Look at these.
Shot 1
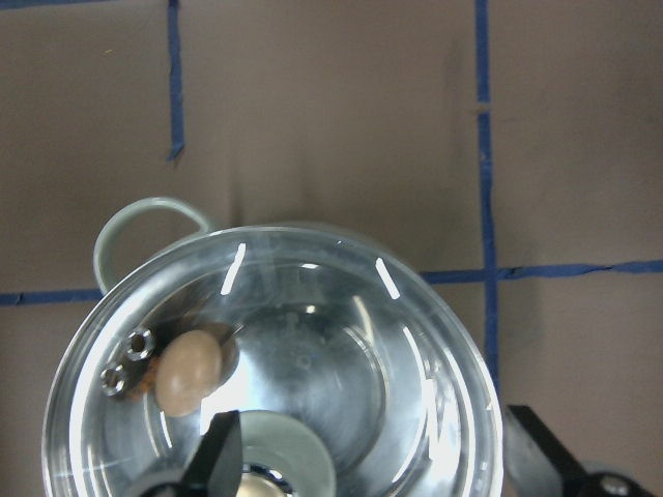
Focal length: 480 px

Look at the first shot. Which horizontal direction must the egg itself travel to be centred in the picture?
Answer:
right
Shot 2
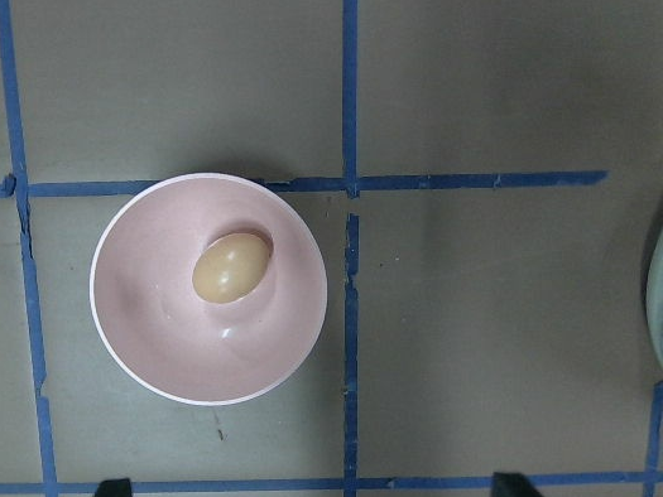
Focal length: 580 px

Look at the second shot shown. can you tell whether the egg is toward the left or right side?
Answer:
left
